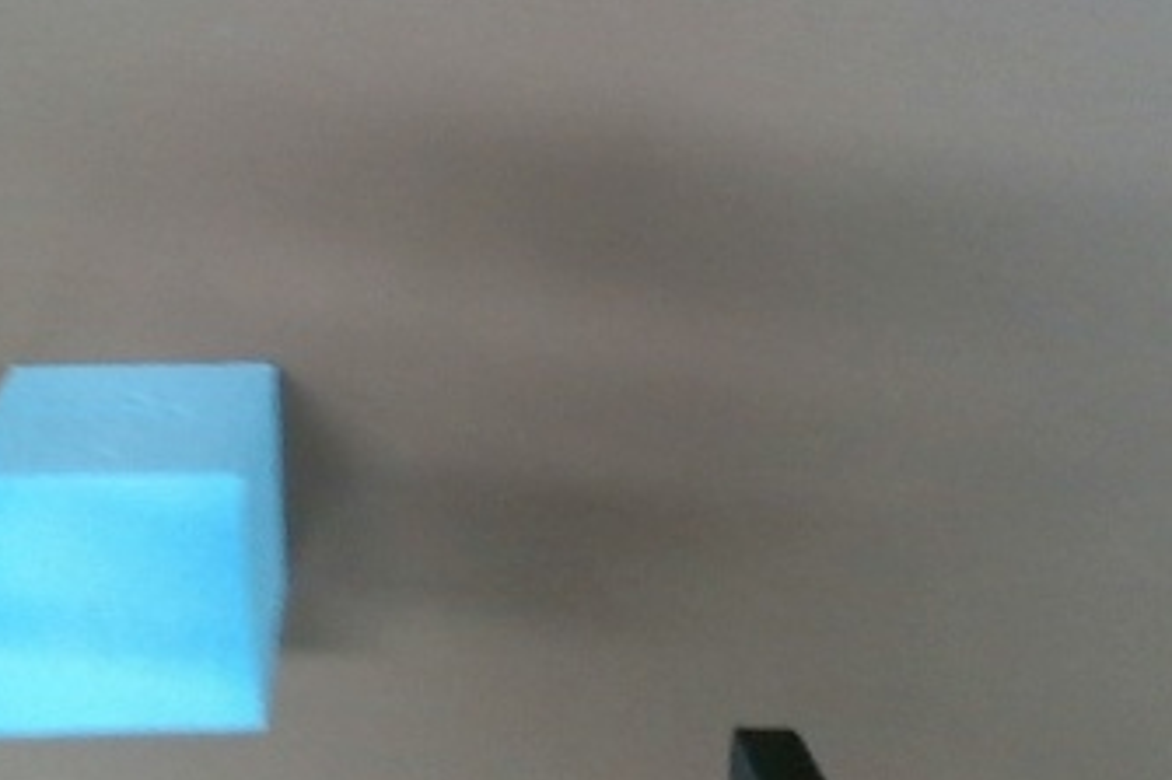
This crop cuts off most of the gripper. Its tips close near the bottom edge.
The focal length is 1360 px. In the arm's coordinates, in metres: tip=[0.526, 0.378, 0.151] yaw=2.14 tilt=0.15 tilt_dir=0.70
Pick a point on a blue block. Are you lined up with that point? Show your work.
Blue block: at (113, 554)
Spot straight below the gripper: (364, 337)
Error right in the picture ≈ -0.050 m
Error up in the picture ≈ -0.026 m
Picture right, in the arm's axes = (cos(yaw), sin(yaw)) = (cos(2.14), sin(2.14)) = (-0.539, 0.842)
Picture up, in the arm's axes = (-sin(yaw), cos(yaw)) = (-0.842, -0.539)
Move = error right × picture right + error up × picture up = -0.050 × (-0.539, 0.842) + (-0.026) × (-0.842, -0.539) = (0.049, -0.028) m
New position = tip + move = (0.526, 0.378) + (0.049, -0.028) = (0.575, 0.350) m
Distance to move = √(0.049² + (-0.028)²) = 0.056 m
Lined up (within 0.02 m)? 0.056 ≥ 0.02, so no
